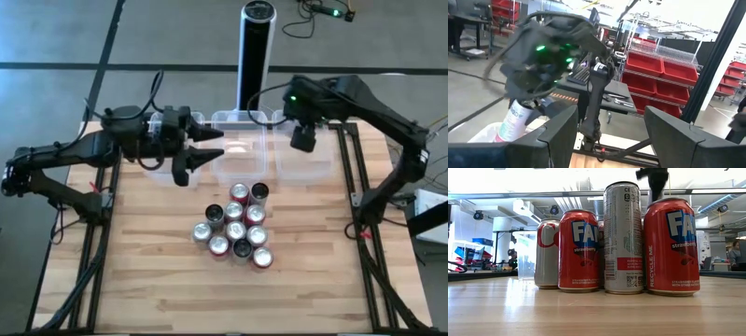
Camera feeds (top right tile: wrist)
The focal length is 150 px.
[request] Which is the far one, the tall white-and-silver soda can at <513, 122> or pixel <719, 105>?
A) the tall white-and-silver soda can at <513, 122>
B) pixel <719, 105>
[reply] B
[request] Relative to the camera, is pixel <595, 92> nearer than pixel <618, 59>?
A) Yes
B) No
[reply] A
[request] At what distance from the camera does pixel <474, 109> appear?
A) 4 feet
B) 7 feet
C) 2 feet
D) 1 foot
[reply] B
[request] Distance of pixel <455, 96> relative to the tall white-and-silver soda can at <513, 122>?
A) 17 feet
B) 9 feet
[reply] B
